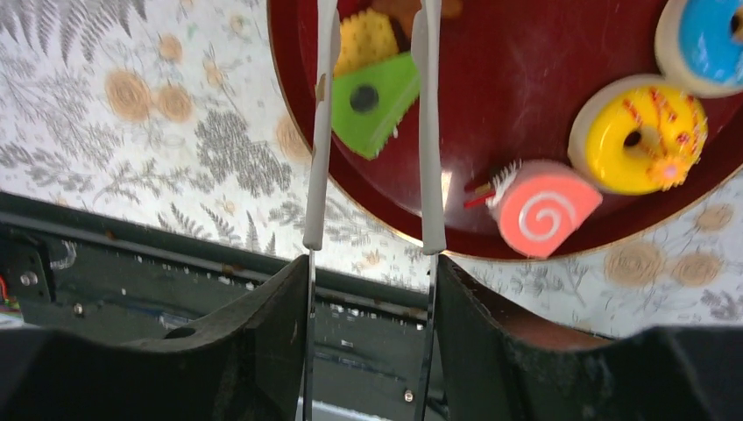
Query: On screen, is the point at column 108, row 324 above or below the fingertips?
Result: below
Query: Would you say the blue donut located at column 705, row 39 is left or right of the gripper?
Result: right
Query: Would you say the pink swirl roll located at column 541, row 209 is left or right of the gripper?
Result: right
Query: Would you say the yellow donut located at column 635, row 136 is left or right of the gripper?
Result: right
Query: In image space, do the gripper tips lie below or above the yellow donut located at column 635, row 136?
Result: below
